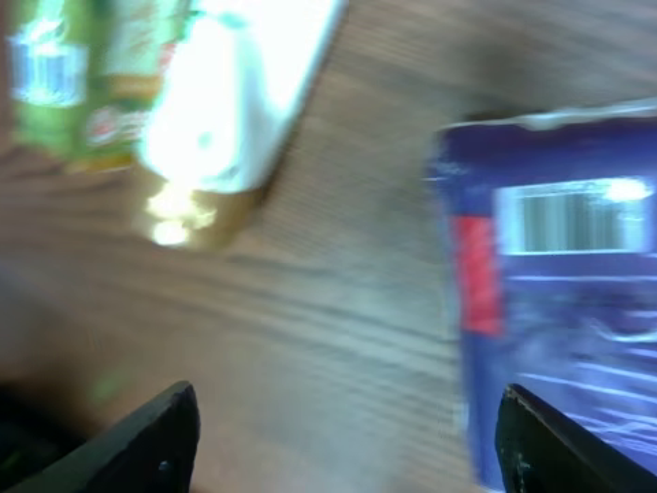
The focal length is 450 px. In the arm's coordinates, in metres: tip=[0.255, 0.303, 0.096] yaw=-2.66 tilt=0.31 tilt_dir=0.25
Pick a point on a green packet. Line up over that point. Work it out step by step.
Green packet: at (92, 47)
Where the gripper would land: (420, 245)
Offset right in the picture ≈ -0.109 m
Offset up in the picture ≈ 0.075 m
Picture right, in the arm's axes = (cos(yaw), sin(yaw)) = (cos(-2.66), sin(-2.66)) = (-0.886, -0.463)
Picture up, in the arm's axes = (-sin(yaw), cos(yaw)) = (0.463, -0.886)
Move = offset right × picture right + offset up × picture up = -0.109 × (-0.886, -0.463) + 0.075 × (0.463, -0.886) = (0.131, -0.016) m
Goal = tip + move = (0.255, 0.303) + (0.131, -0.016) = (0.386, 0.287) m
Distance to move = √(0.131² + (-0.016)²) = 0.132 m
Lined up already (within 0.02 m)? 0.132 ≥ 0.02, so no
